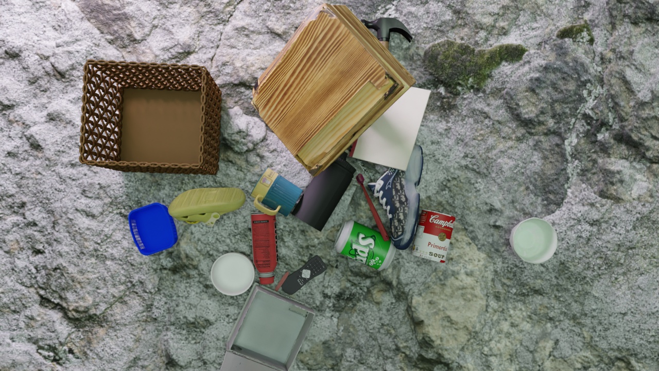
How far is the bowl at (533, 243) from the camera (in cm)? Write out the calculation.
Endpoints: (509, 241), (557, 241)
True size ≈ 12.4 cm
Size in the image = 557 − 509 = 48 px
Focal length ≈ 470 px
Depth = focal length × true size / size in the image = 470 × 12.4 / 48 = 121.4 cm
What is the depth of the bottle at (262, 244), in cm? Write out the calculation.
Endpoints: (262, 213), (266, 284)
True size ≈ 17.6 cm
Size in the image = √((266 − 262)² + (284 − 213)²) = 71 px
Depth = focal length × true size / size in the image = 470 × 17.6 / 71 = 116.5 cm
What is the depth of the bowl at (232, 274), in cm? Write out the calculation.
Endpoints: (209, 274), (254, 274)
True size ≈ 11.1 cm
Size in the image = 254 − 209 = 45 px
Depth = focal length × true size / size in the image = 470 × 11.1 / 45 = 115.9 cm
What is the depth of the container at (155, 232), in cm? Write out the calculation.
Endpoints: (145, 205), (160, 251)
True size ≈ 11.8 cm
Size in the image = √((160 − 145)² + (251 − 205)²) = 48 px
Depth = focal length × true size / size in the image = 470 × 11.8 / 48 = 115.5 cm
